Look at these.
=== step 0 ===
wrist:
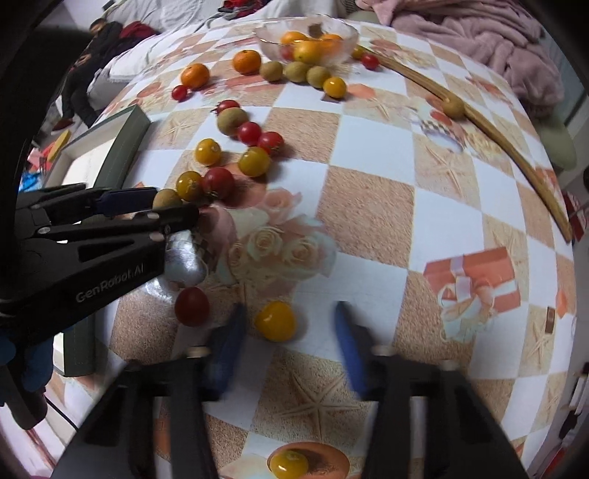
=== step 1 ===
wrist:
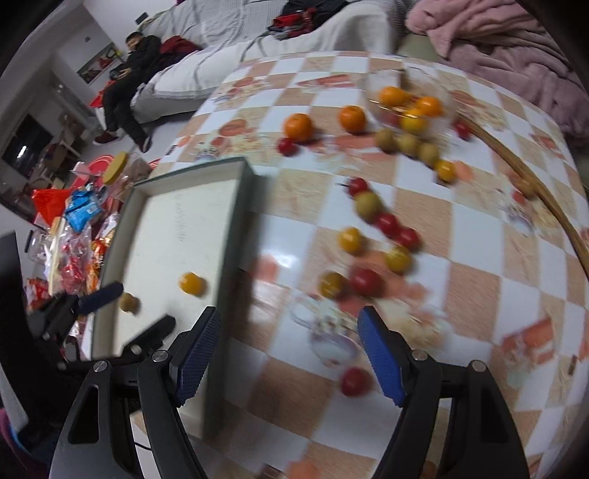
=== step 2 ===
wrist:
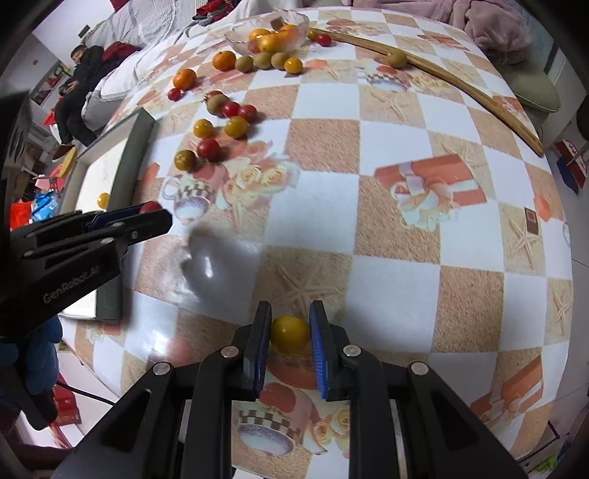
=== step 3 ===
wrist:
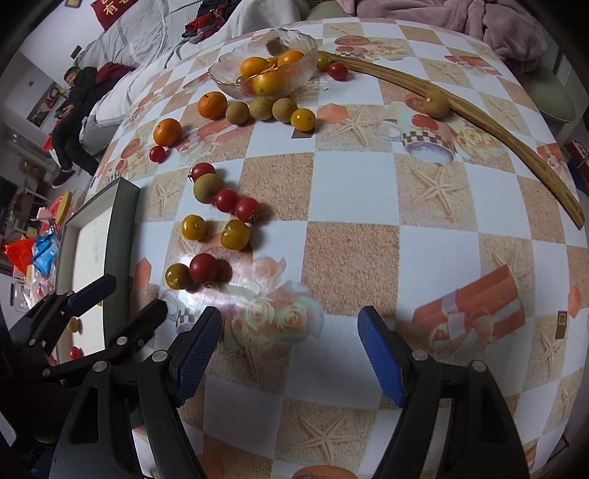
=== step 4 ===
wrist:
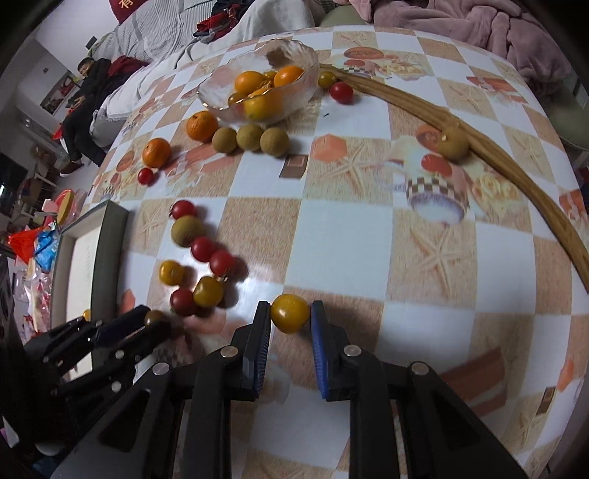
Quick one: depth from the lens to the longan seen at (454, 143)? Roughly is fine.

120 millimeters

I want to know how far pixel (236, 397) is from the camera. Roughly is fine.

63 millimeters

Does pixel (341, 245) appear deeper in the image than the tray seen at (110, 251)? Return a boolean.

false

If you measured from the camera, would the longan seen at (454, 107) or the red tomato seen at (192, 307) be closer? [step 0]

the red tomato

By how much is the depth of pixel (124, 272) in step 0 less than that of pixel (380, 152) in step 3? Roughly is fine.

93 millimeters

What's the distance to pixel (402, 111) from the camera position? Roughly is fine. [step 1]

214 millimeters

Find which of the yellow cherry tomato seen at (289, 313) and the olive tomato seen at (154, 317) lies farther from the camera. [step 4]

the olive tomato

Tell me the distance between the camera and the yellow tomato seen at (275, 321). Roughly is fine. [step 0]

112 millimeters

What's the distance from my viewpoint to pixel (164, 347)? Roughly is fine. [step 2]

165 millimeters

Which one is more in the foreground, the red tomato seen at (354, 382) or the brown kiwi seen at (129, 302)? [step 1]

the red tomato

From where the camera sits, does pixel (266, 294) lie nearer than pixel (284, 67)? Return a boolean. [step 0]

true

